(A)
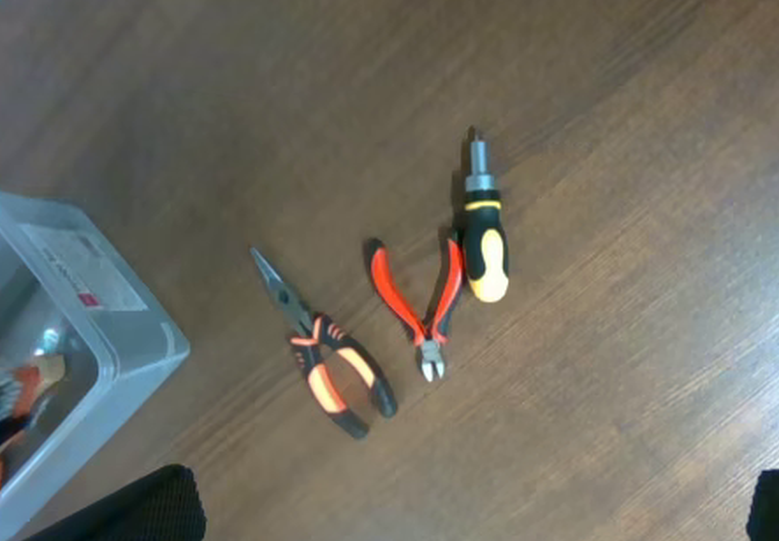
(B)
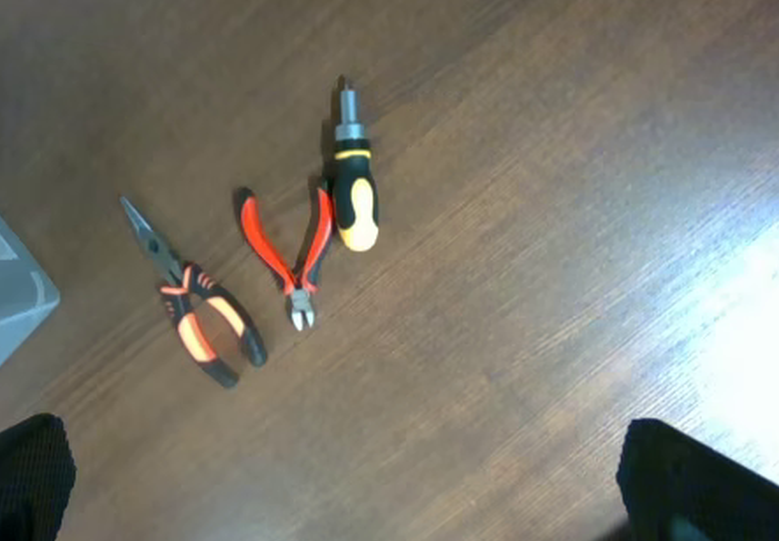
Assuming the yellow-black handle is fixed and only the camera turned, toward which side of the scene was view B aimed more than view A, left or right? right
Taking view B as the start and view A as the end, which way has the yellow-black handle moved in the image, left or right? right
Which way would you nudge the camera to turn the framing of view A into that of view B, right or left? right
